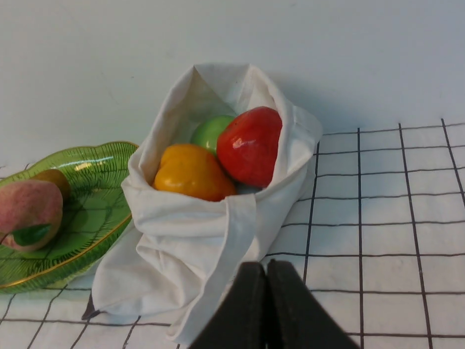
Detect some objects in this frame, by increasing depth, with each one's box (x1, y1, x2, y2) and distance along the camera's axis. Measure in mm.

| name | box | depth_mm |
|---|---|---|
| white cloth bag | [92, 63, 322, 344] | 408 |
| red apple | [217, 107, 282, 188] | 427 |
| green apple | [190, 115, 235, 156] | 489 |
| brown kiwi | [31, 169, 71, 201] | 556 |

